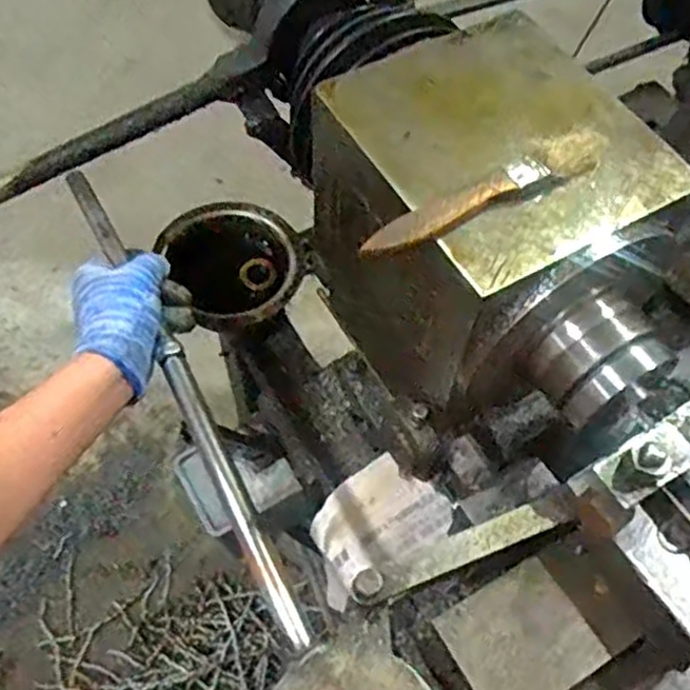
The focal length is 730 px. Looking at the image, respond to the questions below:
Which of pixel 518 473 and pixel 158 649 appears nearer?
pixel 518 473

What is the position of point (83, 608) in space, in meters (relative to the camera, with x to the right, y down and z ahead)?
(-0.449, 0.453, 1.263)

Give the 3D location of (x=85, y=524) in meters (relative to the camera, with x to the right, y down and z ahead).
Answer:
(-0.474, 0.328, 1.346)

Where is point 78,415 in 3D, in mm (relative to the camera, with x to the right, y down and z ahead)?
(-165, 44, 455)

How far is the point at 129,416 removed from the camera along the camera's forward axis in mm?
1434

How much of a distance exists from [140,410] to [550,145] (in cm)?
119.6

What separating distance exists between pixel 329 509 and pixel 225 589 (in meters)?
0.707

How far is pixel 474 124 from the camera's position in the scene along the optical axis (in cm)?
42.2

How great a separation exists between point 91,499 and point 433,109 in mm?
1166

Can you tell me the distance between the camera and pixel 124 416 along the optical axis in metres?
1.427

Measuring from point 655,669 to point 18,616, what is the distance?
114.7 cm

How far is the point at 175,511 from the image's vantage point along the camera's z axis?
1.365 meters

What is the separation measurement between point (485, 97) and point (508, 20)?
8.3cm

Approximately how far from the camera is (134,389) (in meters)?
0.497

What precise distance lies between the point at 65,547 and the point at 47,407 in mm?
979

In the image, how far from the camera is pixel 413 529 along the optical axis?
1.904 feet

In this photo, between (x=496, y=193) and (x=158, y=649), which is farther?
(x=158, y=649)

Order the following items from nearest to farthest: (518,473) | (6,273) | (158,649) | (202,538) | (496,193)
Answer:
1. (496,193)
2. (518,473)
3. (158,649)
4. (202,538)
5. (6,273)

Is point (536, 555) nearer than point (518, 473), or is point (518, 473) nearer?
point (536, 555)

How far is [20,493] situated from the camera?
1.376 feet

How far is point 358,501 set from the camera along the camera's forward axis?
0.611 meters

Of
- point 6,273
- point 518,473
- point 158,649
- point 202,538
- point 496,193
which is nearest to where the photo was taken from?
point 496,193

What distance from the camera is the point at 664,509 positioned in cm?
40.3
